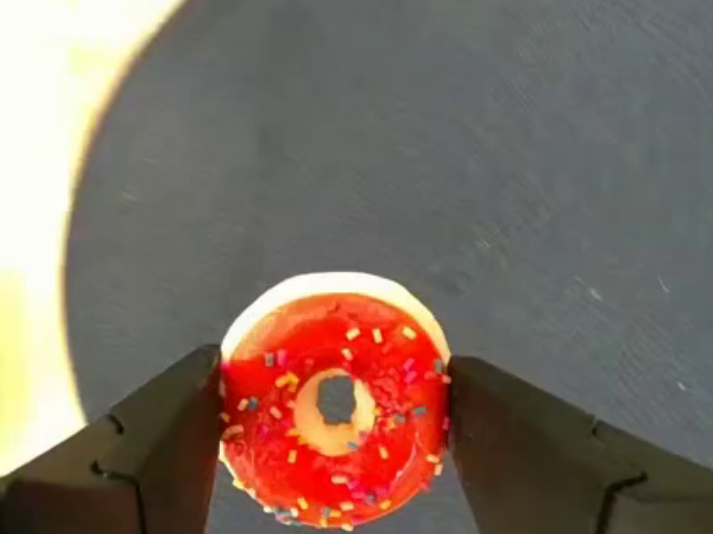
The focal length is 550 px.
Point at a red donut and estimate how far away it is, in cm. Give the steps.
Pixel: (338, 323)
Edge pixels: (329, 525), (338, 272)
Apparent size = √((338 − 329)² + (525 − 272)²) = 253 px
Actual size ≈ 4.8 cm
Distance = focal length × actual size ÷ apparent size = 550 × 4.8 ÷ 253 = 10.4 cm
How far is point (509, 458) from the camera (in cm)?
8.0
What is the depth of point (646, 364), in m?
0.235
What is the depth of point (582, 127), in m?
0.244
